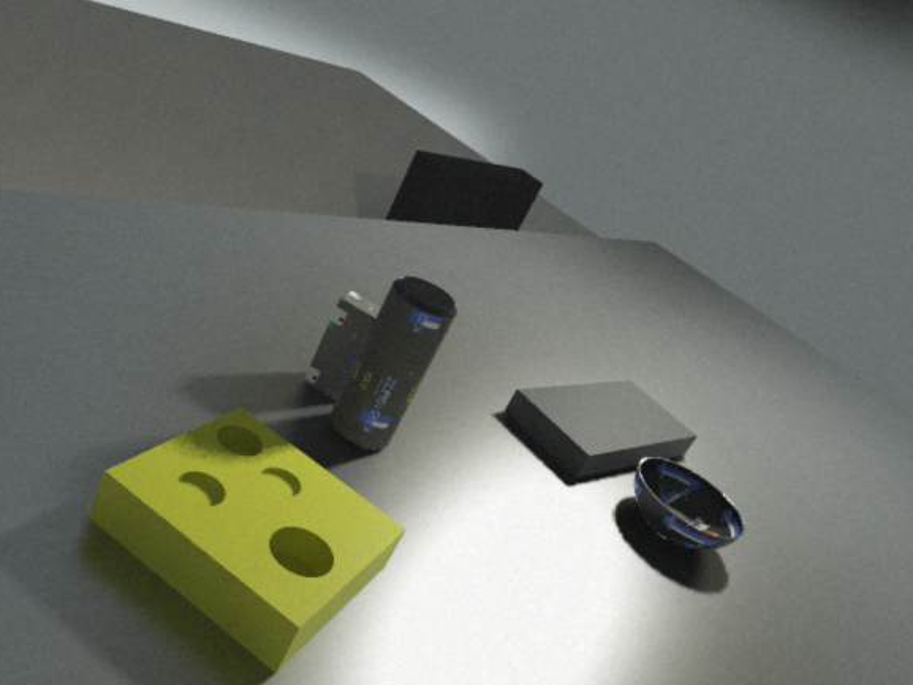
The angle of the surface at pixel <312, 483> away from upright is 90 degrees.
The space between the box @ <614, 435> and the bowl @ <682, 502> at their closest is 2.3 cm.
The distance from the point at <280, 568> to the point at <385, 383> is 20.2 cm.
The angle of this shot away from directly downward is 67 degrees.
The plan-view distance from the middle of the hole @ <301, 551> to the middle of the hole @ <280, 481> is 5.9 cm.
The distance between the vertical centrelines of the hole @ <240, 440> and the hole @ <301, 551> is 9.8 cm.
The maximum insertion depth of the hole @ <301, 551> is 2.2 cm.
